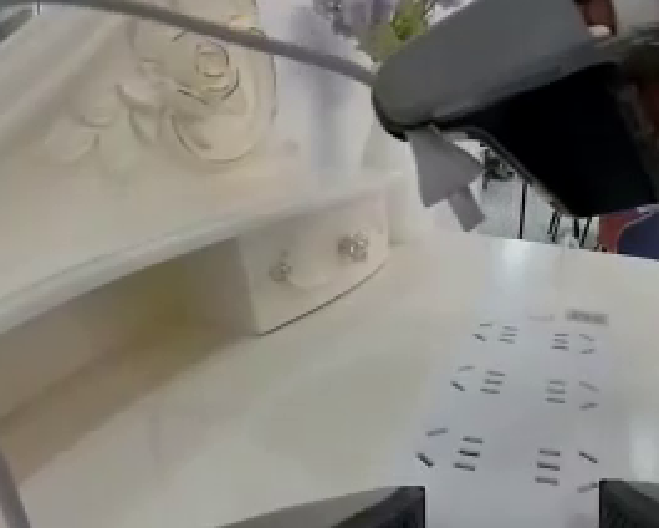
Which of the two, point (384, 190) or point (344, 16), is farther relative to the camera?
point (344, 16)

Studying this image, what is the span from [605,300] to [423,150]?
0.222 m

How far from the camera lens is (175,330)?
32.2 cm

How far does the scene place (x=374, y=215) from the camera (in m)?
0.349

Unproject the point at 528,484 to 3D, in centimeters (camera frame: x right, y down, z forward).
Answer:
(6.9, 8.8, 11.7)

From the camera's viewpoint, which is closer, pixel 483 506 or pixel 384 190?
pixel 483 506

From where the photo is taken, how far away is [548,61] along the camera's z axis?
0.105 metres

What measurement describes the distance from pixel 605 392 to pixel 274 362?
0.662 feet

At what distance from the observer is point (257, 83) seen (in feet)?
1.219

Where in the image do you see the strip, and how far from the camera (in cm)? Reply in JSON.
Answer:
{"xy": [516, 481], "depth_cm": 12.0}

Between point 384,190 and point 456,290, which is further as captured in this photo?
point 384,190

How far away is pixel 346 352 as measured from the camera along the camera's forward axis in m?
0.247

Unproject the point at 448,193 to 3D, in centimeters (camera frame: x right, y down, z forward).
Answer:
(4.6, -3.0, 14.7)

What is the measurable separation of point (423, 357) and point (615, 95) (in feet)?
0.584

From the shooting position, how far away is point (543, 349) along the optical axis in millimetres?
201

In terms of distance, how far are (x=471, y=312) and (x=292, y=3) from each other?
1.226ft

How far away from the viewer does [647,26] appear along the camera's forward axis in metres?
0.089

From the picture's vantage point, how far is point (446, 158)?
14.5 cm
